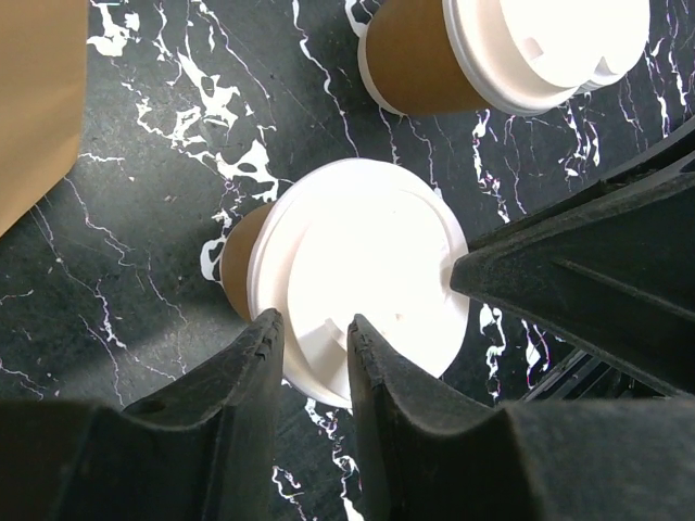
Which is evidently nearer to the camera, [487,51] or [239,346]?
[239,346]

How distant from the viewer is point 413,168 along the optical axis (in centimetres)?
29.2

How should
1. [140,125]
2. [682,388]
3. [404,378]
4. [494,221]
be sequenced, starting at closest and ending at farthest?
[404,378] < [682,388] < [140,125] < [494,221]

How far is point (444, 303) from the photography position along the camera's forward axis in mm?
170

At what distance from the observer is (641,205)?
0.425 ft

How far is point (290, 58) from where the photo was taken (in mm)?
245

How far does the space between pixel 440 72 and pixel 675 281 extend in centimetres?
12.8

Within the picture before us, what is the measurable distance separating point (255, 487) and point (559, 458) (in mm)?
74

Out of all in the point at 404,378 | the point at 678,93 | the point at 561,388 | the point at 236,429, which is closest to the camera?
the point at 236,429

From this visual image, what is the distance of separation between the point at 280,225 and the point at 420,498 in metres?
0.105

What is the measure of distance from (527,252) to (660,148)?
0.052 meters

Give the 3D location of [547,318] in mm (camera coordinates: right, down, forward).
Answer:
(65, 19, 156)

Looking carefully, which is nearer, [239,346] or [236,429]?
[236,429]

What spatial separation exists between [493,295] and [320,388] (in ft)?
0.217

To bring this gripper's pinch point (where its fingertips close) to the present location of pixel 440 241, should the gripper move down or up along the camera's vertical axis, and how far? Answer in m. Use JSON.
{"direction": "up", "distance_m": 0.026}

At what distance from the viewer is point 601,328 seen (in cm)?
14.9

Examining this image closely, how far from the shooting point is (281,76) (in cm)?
24.4

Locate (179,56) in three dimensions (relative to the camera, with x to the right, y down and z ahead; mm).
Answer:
(-79, -96, 216)

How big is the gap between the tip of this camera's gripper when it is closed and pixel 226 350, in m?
0.046

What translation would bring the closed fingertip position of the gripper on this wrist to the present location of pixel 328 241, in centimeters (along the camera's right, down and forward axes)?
(0.5, -2.5, 0.2)

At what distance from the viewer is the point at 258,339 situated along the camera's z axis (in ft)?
0.375

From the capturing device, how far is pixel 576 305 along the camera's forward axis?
0.151 m

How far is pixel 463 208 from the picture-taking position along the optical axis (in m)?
0.317

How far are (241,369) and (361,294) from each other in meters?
0.067

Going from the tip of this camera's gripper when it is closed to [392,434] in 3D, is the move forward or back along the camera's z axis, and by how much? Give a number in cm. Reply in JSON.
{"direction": "back", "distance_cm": 8.6}

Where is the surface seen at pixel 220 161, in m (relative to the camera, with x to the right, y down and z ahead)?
(-0.063, -0.049, 0.230)

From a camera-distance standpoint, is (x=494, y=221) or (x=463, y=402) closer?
(x=463, y=402)
